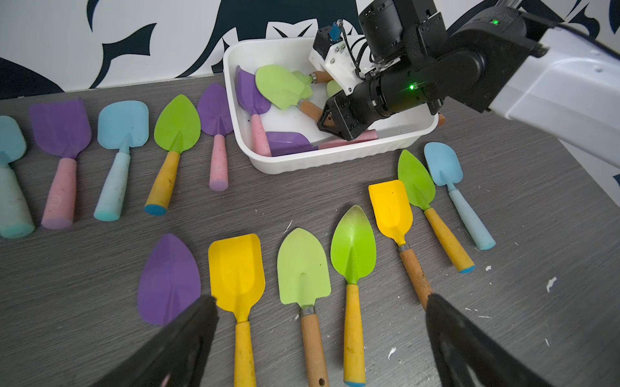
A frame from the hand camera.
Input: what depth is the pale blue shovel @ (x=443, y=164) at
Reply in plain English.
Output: Looks like 43.0 cm.
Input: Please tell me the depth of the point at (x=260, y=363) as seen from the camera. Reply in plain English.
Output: Roughly 26.2 cm from the viewpoint.
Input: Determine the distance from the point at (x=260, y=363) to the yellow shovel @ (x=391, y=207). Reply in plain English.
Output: Roughly 27.8 cm.
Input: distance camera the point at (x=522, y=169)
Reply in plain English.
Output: 46.6 cm or so.
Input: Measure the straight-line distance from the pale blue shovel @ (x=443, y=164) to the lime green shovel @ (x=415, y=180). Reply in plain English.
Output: About 7.6 cm, straight-line.
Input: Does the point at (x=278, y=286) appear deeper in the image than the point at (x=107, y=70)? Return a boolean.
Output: false
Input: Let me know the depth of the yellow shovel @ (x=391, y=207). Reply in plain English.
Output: It's 36.7 cm away.
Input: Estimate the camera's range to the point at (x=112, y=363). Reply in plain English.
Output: The depth is 24.2 cm.
